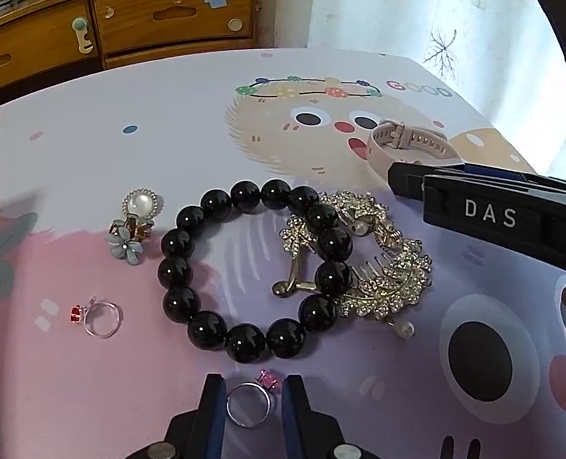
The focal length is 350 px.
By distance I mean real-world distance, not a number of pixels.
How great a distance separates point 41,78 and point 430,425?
0.893 meters

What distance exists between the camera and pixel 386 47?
434 millimetres

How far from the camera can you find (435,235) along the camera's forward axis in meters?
0.187

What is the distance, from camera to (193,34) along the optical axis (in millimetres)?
675

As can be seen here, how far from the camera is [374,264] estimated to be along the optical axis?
153 mm

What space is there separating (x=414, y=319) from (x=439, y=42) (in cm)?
35.9

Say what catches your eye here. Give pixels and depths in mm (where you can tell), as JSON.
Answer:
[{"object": "rhinestone comb", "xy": [390, 279], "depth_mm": 149}, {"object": "black bead bracelet", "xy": [177, 243]}, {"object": "red-stone ring", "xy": [75, 314]}, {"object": "wooden dresser", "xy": [136, 27], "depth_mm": 616}, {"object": "flower brooch", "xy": [130, 232], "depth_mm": 155}, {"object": "pink stone", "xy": [267, 379], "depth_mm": 124}]

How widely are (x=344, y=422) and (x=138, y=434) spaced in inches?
3.11

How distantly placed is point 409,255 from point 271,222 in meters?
0.070

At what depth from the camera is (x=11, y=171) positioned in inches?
7.84

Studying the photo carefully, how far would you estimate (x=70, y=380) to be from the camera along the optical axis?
11.3 centimetres

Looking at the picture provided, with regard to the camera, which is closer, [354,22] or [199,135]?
[199,135]

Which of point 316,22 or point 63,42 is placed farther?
point 63,42

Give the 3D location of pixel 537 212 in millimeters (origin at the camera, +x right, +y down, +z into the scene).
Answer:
(79, -10, 88)

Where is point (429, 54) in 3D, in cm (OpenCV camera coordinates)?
(18.6, -23.0, 37.6)

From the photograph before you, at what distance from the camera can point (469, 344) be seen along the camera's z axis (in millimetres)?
144

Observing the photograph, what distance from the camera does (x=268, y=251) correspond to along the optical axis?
0.545ft

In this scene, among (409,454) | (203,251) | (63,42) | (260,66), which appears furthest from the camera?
(63,42)
